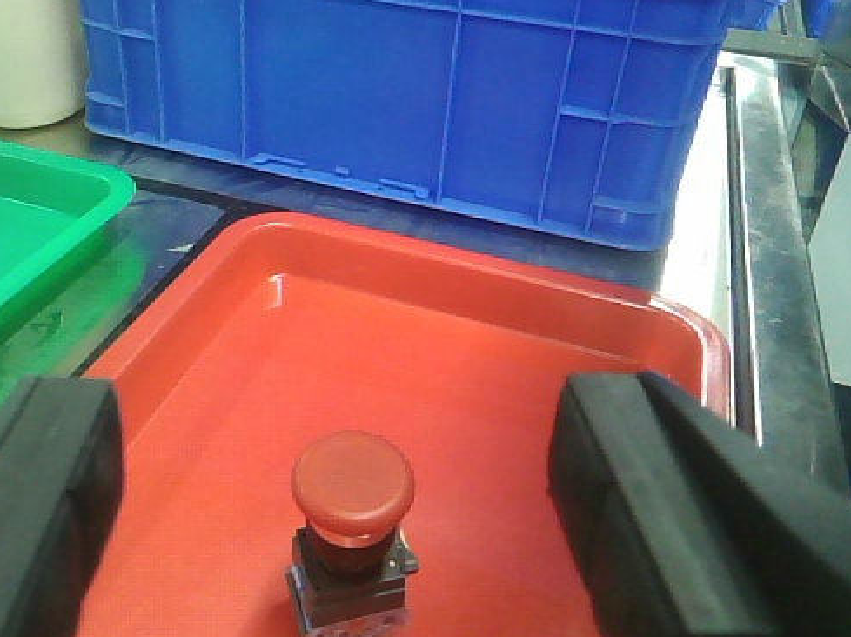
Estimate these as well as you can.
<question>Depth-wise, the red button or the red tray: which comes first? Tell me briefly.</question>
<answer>Should be the red button.</answer>
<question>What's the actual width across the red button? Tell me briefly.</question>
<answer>3.7 centimeters or so.</answer>
